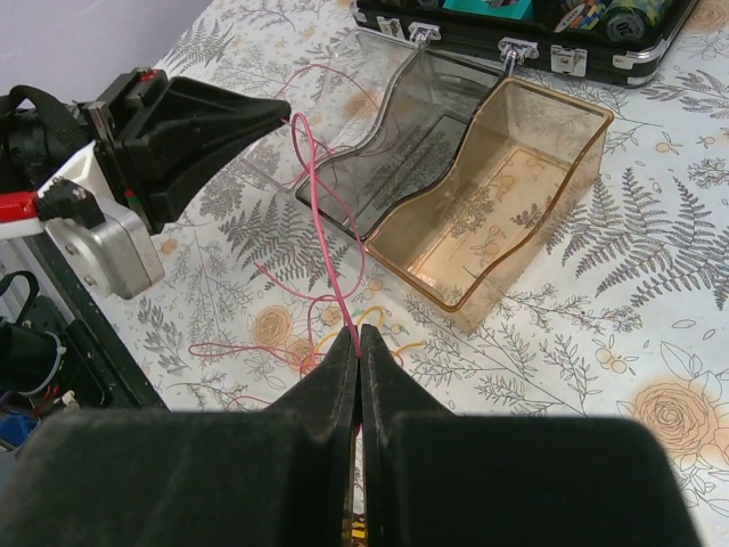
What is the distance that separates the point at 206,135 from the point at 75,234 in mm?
110

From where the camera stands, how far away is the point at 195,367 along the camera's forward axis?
398 millimetres

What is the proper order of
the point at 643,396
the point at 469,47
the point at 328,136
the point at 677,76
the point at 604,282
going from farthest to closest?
the point at 328,136
the point at 469,47
the point at 677,76
the point at 604,282
the point at 643,396

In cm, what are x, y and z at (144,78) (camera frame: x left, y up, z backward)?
(13.8, 12.5, -27.7)

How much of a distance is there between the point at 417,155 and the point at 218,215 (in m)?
0.215

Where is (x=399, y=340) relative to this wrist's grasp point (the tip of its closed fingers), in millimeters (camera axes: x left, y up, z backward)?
(-27, -27, -186)

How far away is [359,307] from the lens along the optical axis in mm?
359

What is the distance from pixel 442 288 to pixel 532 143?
136 mm

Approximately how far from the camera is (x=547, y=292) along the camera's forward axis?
1.011ft

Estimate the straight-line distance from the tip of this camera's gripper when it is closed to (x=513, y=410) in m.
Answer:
0.181

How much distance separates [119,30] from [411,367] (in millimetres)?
653

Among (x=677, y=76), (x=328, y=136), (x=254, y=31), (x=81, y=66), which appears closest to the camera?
(x=677, y=76)

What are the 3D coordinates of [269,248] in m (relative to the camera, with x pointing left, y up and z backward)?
(0.089, 0.028, -0.419)

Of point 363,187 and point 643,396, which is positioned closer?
point 643,396

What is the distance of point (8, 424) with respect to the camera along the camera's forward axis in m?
0.453

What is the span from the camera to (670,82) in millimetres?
334

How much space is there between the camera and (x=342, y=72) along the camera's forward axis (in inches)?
18.87

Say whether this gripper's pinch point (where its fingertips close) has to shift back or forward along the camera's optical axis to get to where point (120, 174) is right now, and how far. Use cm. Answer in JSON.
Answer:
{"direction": "forward", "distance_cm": 9.3}

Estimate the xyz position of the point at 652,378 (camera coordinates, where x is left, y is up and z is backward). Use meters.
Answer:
(-0.172, -0.060, -0.265)

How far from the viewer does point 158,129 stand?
24.8 cm

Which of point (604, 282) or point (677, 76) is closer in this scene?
point (604, 282)

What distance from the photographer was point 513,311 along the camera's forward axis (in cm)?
31.2

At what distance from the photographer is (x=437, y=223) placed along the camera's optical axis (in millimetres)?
351

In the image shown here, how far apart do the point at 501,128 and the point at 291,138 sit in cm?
22.3

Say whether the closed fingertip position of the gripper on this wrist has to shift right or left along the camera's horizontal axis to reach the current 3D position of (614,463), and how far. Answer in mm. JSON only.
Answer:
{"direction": "right", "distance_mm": 19}

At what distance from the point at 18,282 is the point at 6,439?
205 millimetres

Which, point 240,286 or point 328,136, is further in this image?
point 328,136
